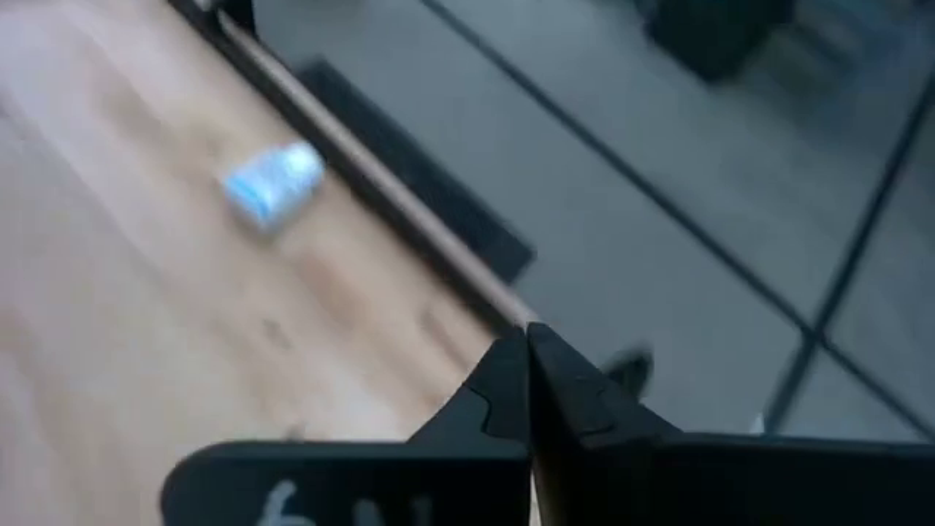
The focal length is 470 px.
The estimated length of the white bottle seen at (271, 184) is 103 mm.
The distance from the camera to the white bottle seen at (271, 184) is 427 mm.
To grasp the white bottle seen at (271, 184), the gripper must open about 59 mm.
